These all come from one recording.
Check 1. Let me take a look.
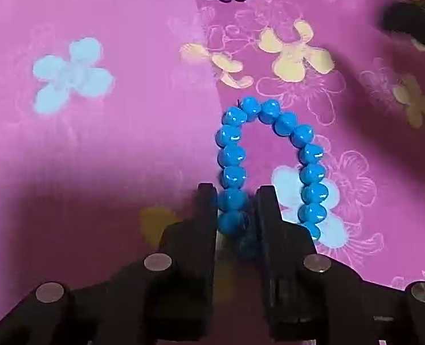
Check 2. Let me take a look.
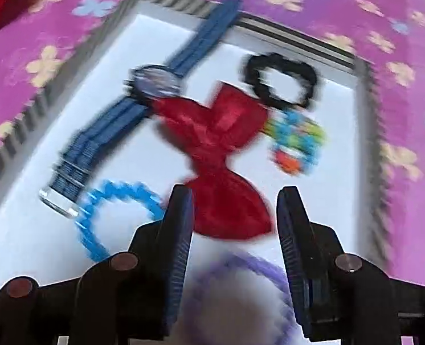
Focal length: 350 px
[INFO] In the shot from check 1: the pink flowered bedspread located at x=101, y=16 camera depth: 15.7 centimetres
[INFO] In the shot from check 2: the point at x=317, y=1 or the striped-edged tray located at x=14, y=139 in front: the striped-edged tray located at x=14, y=139
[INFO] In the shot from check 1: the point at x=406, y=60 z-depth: 21.0 centimetres
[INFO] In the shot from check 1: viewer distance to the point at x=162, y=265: 8.1 centimetres
